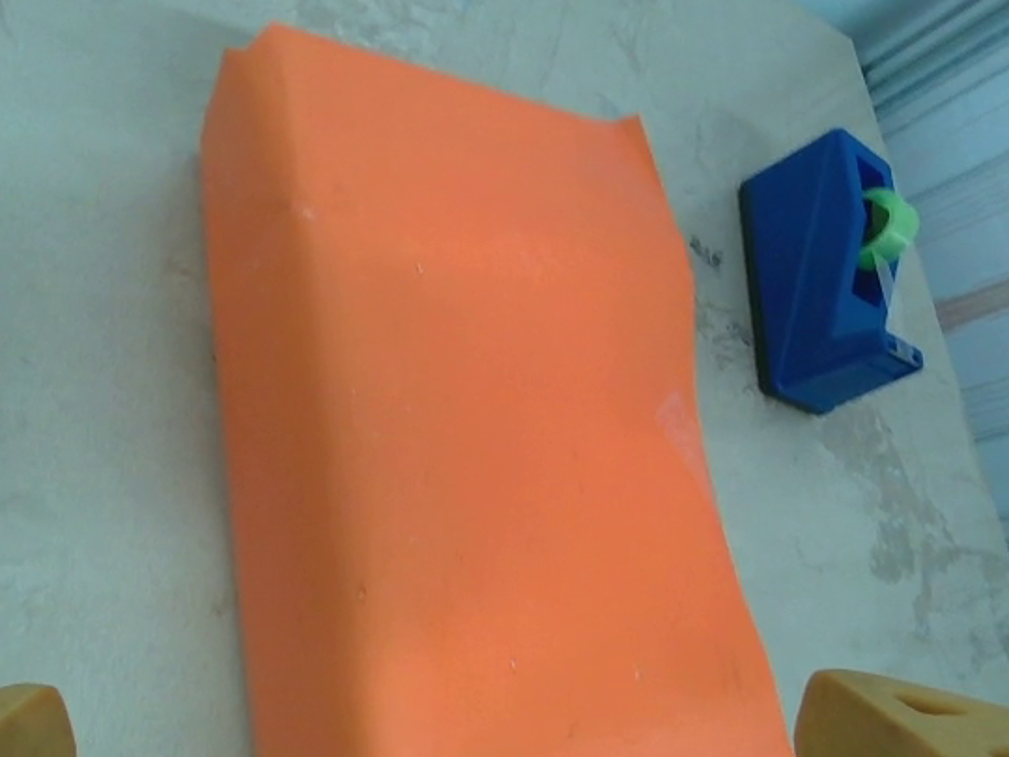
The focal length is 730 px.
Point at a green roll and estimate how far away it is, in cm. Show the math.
Pixel: (890, 232)
Opposite edges: (888, 261), (892, 191)
Span in the image = √((892 − 888)² + (261 − 191)²) = 70 px
Actual span ≈ 4.0 cm
Depth = focal length × actual span ÷ span in the image = 730 × 4.0 ÷ 70 = 41.7 cm
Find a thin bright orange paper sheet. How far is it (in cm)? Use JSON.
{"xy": [512, 699], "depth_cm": 18.5}
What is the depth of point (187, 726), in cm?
21.0
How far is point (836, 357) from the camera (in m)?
0.393
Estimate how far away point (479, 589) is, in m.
0.189
